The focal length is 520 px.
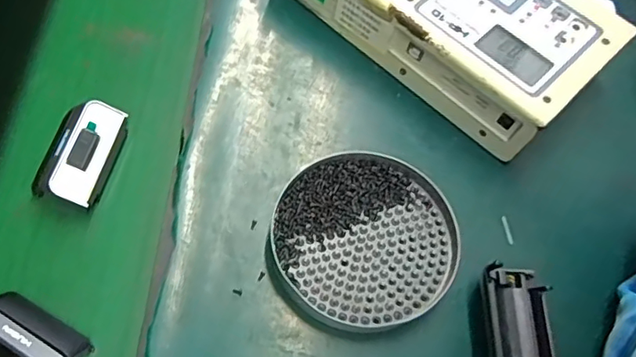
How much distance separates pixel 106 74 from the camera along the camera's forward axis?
386 millimetres

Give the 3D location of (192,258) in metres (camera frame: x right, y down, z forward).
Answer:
(-0.081, 0.051, 0.326)

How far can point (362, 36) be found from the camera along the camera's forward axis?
407mm

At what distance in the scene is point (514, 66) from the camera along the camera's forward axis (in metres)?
0.37

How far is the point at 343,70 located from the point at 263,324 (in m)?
0.20

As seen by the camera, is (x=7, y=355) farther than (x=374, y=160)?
No

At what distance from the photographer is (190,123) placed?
0.37 metres

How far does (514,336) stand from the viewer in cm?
32.9

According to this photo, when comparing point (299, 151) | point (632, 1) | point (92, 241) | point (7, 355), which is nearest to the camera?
point (7, 355)

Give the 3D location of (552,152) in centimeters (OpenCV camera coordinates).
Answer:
(16.4, -1.7, 40.9)

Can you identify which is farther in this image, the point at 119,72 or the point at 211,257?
the point at 119,72

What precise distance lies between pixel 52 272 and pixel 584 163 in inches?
14.76

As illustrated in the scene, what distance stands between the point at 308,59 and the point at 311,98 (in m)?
0.04

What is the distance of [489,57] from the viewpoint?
14.45 inches

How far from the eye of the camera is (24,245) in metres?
0.32

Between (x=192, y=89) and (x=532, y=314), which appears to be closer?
(x=532, y=314)

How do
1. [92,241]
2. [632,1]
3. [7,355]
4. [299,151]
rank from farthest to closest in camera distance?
[632,1], [299,151], [92,241], [7,355]

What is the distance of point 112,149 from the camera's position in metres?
0.35

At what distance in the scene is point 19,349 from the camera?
0.887 feet

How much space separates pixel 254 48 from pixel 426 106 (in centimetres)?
13.4

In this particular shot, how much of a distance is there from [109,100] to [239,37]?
0.360 ft

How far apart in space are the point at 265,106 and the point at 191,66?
0.07 meters

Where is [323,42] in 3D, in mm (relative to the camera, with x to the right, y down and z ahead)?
(1, -104, 424)
